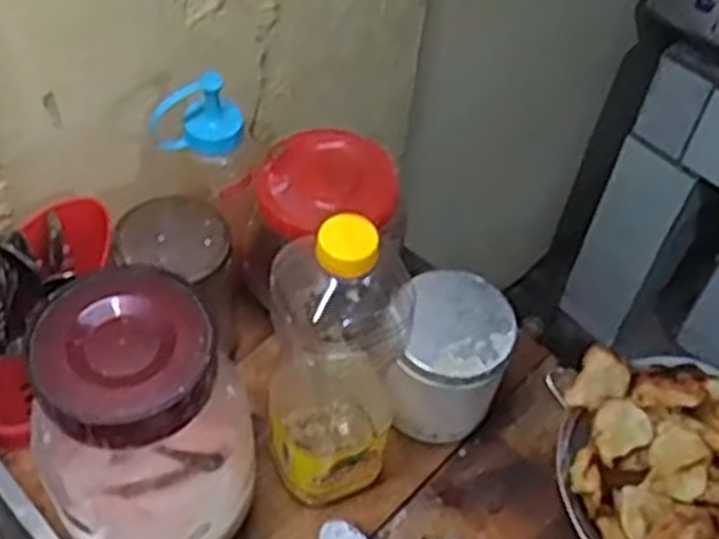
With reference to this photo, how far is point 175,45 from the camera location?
68.8 centimetres

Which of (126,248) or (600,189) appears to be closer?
(126,248)

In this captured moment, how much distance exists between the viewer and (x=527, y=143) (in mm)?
1494

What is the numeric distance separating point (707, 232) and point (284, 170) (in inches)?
38.01

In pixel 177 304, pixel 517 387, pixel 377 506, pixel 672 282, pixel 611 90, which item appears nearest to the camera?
pixel 177 304

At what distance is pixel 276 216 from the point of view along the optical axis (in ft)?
2.094

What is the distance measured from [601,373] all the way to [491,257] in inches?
40.04

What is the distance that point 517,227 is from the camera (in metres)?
1.589

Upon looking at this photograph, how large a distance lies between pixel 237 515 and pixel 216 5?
38.3cm

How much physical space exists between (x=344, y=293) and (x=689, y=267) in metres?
1.185

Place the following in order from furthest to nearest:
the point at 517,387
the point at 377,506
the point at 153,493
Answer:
the point at 517,387 → the point at 377,506 → the point at 153,493

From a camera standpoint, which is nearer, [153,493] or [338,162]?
[153,493]

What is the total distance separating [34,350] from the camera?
18.99 inches

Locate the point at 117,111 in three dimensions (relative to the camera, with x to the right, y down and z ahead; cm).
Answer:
(-18.6, -12.2, 69.1)

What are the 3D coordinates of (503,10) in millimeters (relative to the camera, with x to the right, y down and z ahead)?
(215, -388, 1361)

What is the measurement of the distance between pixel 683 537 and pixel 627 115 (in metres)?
0.916

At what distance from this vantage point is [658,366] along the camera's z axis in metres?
0.633

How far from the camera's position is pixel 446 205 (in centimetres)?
160.9

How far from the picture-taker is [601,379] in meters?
0.624

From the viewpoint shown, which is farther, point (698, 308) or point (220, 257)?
point (698, 308)

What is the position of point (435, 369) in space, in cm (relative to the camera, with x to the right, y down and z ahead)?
(5.1, 6.7, 61.6)

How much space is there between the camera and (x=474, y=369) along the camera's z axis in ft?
2.023

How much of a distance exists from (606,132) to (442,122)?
270 millimetres
